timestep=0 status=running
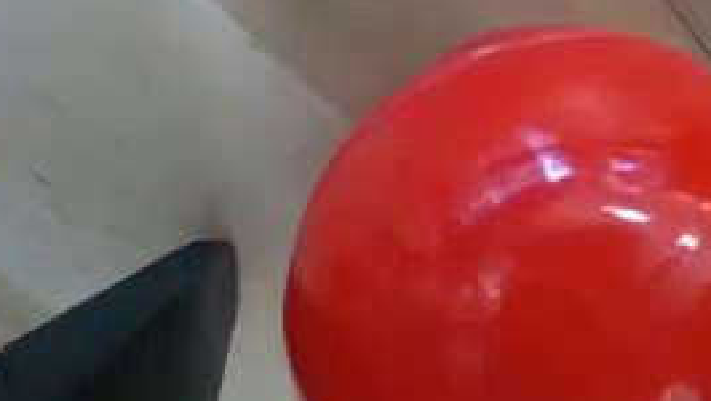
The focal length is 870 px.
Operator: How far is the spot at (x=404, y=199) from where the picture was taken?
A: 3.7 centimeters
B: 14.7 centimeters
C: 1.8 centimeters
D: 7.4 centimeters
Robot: D
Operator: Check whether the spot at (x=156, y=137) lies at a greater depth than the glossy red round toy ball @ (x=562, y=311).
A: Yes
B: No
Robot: A
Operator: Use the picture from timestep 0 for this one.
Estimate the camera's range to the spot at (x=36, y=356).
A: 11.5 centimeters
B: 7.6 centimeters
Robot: B
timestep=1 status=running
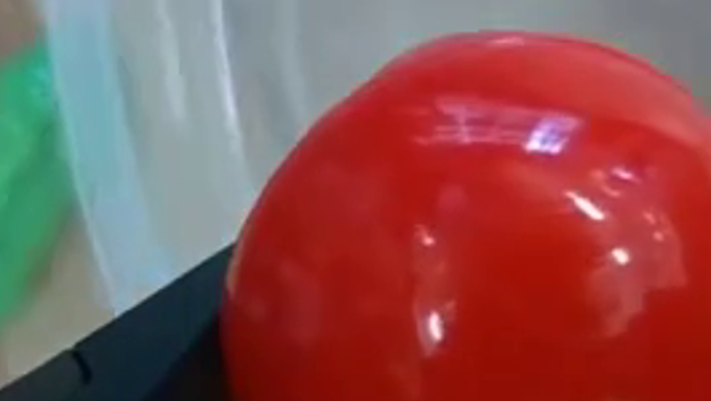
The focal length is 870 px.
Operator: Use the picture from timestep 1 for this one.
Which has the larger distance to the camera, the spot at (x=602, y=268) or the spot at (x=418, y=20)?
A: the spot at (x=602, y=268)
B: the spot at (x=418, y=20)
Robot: B
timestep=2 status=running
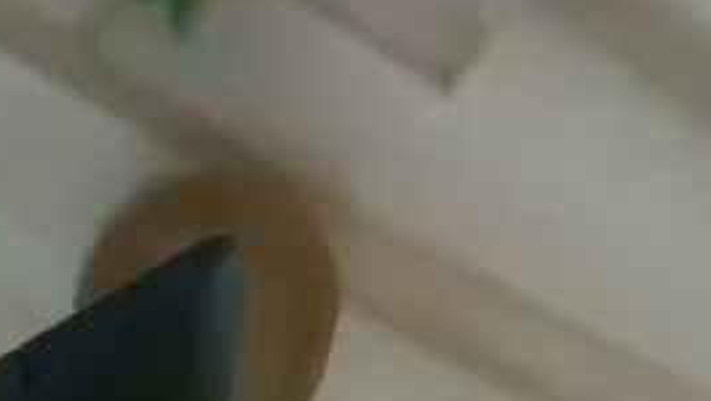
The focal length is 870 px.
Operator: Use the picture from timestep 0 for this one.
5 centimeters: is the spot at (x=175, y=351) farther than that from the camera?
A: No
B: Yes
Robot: B
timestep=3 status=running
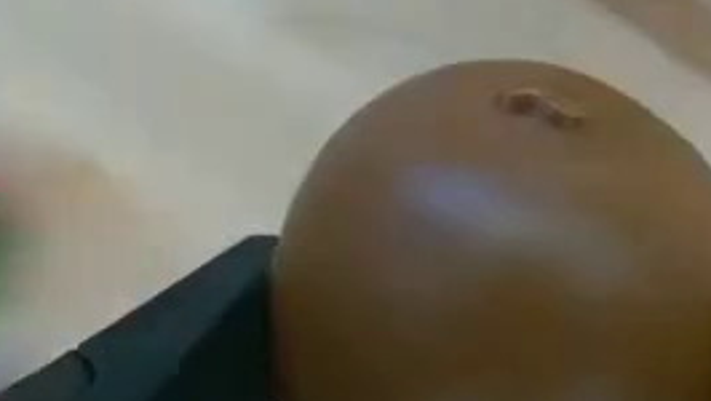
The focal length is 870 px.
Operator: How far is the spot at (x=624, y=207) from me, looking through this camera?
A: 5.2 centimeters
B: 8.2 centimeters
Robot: B
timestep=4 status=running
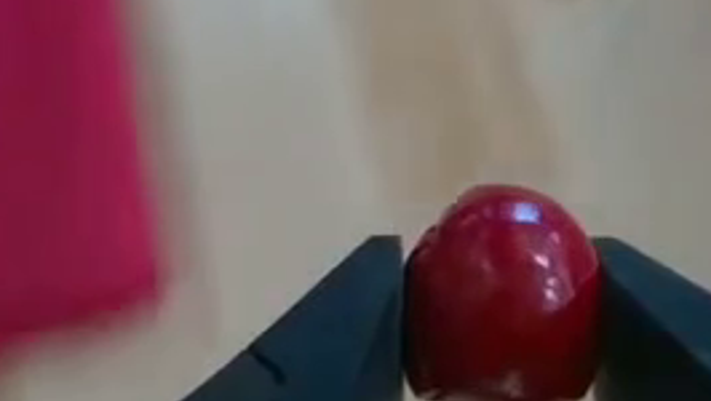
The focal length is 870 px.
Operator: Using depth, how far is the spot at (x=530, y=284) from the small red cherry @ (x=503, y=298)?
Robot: 0.3 centimeters.
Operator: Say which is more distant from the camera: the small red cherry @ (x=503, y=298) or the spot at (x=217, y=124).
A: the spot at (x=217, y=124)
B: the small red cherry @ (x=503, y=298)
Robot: A
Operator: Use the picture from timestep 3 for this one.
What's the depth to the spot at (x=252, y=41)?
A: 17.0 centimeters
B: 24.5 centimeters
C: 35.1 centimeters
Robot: A
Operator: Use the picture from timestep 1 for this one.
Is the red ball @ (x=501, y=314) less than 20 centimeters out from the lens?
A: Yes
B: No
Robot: A
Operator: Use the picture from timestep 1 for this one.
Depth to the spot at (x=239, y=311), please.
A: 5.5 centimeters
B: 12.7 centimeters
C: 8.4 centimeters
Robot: C
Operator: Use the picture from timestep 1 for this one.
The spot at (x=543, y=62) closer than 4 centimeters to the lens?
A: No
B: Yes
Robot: A
